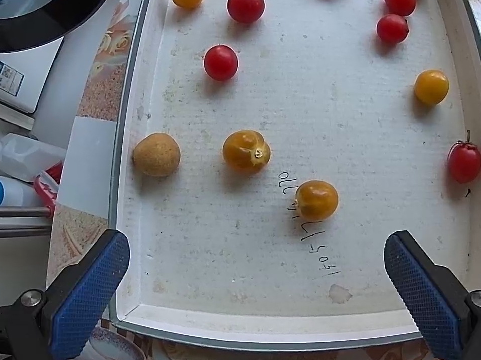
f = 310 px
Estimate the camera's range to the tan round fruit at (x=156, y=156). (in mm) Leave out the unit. 155
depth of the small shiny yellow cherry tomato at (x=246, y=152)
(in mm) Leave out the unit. 152
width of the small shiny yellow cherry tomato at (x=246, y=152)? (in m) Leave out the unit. 0.024
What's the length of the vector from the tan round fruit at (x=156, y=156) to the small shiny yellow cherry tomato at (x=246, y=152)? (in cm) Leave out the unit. 4.7
